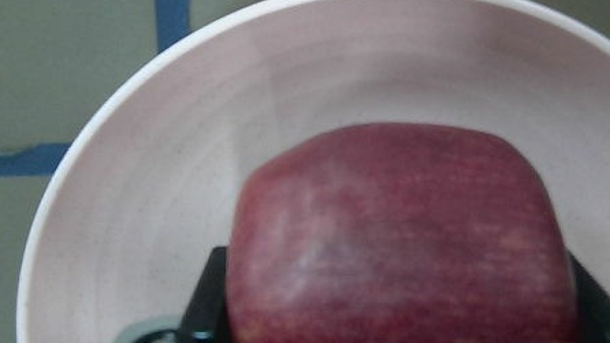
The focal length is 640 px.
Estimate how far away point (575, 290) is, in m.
0.122
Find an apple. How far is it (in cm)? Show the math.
Position in the image: (402, 294)
Edges: (226, 287), (573, 287)
Apparent span = 573 - 226 = 347 px
Actual span ≈ 6.5 cm
Depth = focal length * actual span / apparent span = 640 * 6.5 / 347 = 12.0 cm
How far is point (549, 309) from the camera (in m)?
0.114
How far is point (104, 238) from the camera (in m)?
0.177
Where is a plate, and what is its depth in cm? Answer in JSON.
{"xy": [304, 63], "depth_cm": 16.8}
